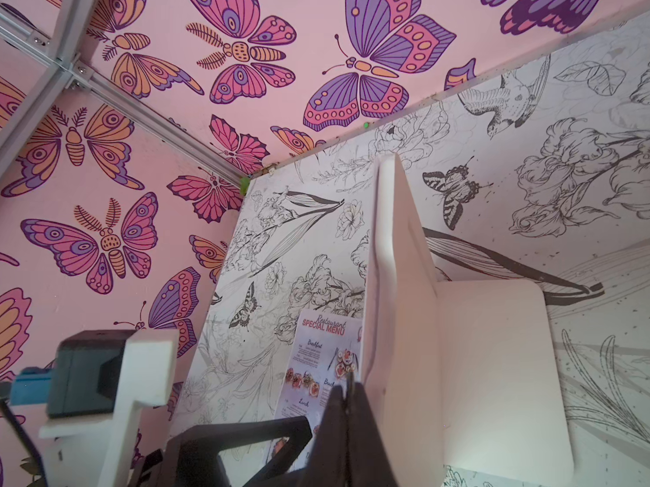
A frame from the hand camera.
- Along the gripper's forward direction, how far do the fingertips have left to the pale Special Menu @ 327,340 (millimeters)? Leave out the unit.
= 237
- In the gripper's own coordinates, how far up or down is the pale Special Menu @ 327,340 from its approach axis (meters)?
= 0.213 down
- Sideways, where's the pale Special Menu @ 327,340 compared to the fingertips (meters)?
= 0.026 to the left
